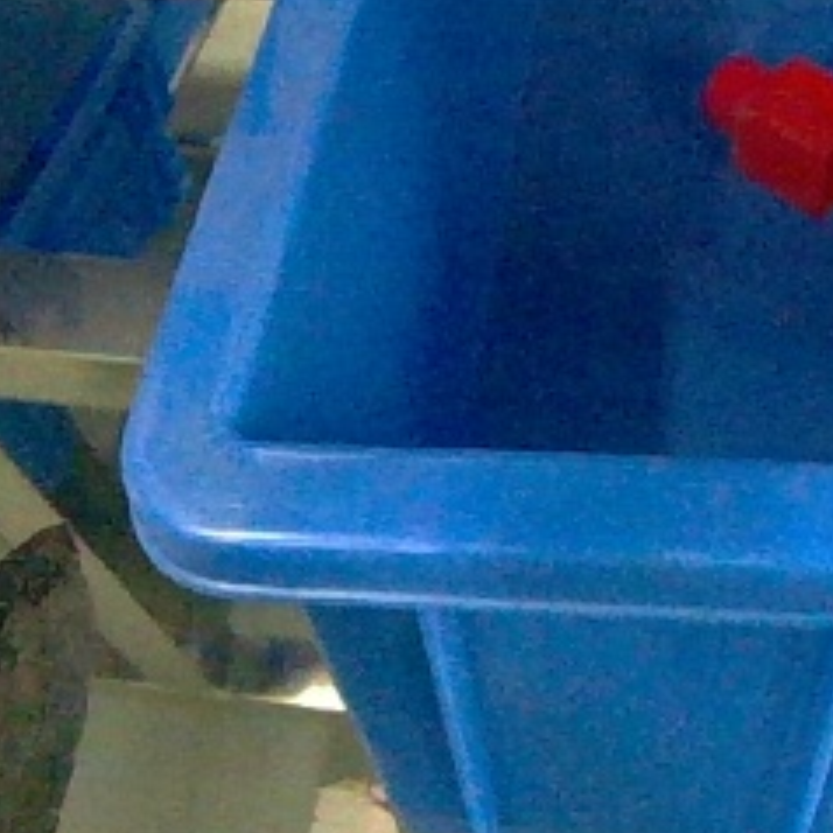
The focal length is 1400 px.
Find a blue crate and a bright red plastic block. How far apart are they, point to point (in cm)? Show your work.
Blue crate: at (488, 358), depth ≈ 43.1 cm
Bright red plastic block: at (806, 131), depth ≈ 44.9 cm
Gap in the image plane ≈ 12.4 cm
Depth gap = 44.9 - 43.1 = 1.8 cm
Total distance = sqrt(gap in the image plane^2 + depth gap^2) = sqrt(12.4^2 + 1.8^2) = 12.5 cm
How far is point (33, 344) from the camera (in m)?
0.449
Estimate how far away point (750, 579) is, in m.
0.188
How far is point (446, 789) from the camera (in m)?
0.293
